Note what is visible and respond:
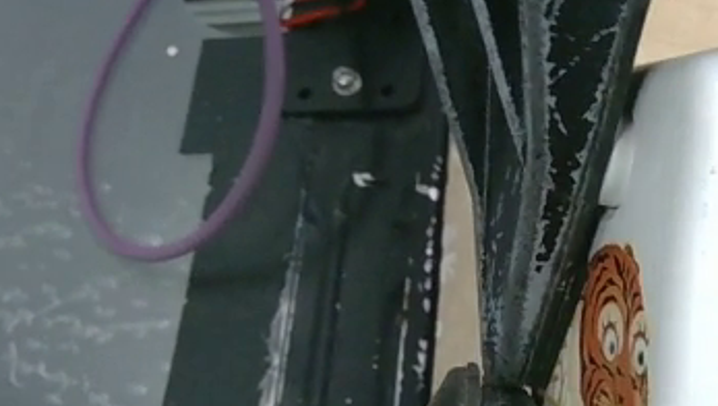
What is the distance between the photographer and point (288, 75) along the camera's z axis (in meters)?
0.438

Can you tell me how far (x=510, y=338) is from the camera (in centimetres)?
12.4

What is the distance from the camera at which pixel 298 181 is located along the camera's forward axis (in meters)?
0.418

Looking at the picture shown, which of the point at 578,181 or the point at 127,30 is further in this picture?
the point at 127,30

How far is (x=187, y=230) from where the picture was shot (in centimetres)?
42.3

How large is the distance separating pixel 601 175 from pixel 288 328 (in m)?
0.294

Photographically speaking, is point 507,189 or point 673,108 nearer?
point 673,108

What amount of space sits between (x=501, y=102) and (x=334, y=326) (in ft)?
0.904

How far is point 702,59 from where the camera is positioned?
89 millimetres

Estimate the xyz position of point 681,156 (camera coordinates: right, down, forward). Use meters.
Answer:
(0.033, -0.005, 0.088)

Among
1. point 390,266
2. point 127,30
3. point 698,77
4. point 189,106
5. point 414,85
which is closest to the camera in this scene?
point 698,77

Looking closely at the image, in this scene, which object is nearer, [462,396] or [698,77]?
[698,77]

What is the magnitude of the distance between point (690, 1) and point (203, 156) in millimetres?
241

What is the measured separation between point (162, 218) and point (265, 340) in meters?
0.083

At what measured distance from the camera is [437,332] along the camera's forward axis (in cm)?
37.5

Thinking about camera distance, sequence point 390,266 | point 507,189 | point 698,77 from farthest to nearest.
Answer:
1. point 390,266
2. point 507,189
3. point 698,77

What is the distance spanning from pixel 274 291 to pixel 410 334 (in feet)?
0.211

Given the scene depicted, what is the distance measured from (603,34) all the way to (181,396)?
324 millimetres

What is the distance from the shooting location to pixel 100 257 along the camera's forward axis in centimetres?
43.1

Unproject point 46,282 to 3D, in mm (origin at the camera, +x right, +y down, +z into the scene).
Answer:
(-140, 36, 434)

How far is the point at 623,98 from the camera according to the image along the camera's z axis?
0.332 feet

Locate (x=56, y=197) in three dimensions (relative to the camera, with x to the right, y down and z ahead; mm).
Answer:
(-141, -2, 453)

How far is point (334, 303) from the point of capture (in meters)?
0.389
